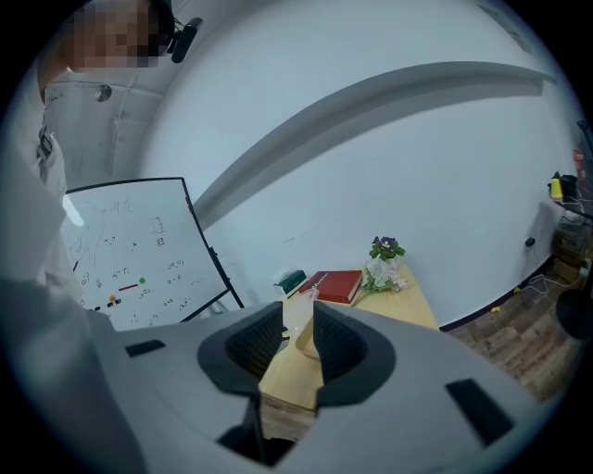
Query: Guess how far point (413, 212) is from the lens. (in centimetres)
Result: 52.6 cm
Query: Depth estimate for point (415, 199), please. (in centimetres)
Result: 51.0 cm
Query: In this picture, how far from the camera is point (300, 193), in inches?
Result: 27.7 in
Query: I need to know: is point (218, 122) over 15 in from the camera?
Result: yes
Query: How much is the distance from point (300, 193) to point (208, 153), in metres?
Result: 0.618 m
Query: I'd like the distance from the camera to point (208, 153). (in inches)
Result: 27.0 in
